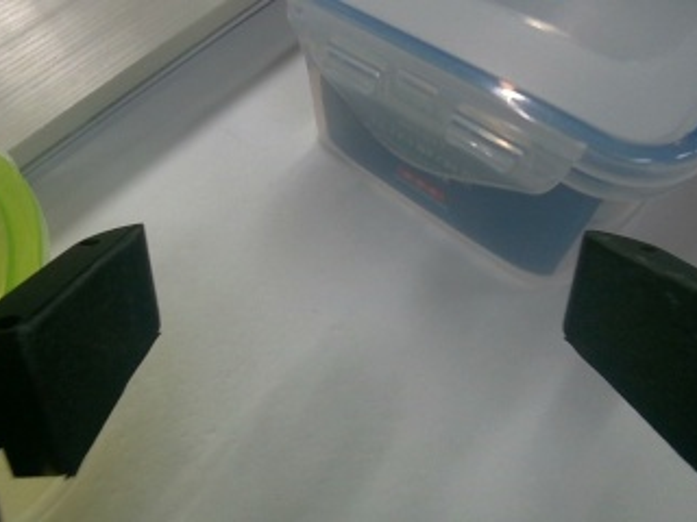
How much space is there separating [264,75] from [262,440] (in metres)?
0.159

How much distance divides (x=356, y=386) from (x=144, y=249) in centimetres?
7.9

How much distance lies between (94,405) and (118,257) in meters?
0.026

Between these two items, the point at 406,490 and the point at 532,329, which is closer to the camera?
the point at 406,490

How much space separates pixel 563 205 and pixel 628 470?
7.4 centimetres

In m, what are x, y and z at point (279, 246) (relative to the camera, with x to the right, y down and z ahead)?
(-0.025, -0.005, 0.170)

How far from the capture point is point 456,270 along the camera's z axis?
0.162 meters

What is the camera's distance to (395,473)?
0.432 ft

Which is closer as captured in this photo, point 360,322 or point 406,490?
point 406,490

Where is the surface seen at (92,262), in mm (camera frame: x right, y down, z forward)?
(-43, 0, 78)

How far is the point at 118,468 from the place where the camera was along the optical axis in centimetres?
13.4

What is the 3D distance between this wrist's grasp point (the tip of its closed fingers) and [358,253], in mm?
56

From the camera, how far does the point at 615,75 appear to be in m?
0.204

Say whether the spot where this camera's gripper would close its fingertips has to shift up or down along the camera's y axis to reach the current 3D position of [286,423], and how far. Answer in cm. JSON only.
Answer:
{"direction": "down", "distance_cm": 4.6}

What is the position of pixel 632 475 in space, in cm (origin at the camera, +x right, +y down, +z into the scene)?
(7.7, 5.8, 13.0)

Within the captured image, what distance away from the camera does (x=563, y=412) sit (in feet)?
0.455

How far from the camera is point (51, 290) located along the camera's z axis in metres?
0.070

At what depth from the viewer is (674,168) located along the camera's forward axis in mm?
106

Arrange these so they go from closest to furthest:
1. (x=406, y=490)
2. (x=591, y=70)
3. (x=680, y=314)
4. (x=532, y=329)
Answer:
(x=680, y=314) < (x=406, y=490) < (x=532, y=329) < (x=591, y=70)

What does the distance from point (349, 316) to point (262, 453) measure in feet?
0.162

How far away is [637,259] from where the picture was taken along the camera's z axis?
0.080 metres

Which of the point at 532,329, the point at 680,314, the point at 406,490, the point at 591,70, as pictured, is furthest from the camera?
the point at 591,70

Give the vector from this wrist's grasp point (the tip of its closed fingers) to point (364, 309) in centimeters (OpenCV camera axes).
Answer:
(0.0, 1.4, 4.5)

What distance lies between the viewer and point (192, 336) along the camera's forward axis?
0.154 metres

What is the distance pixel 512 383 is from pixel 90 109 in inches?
7.77

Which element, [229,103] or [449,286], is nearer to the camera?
[449,286]

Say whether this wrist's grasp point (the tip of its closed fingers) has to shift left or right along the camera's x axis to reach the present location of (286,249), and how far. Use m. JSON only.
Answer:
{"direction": "left", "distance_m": 0.028}
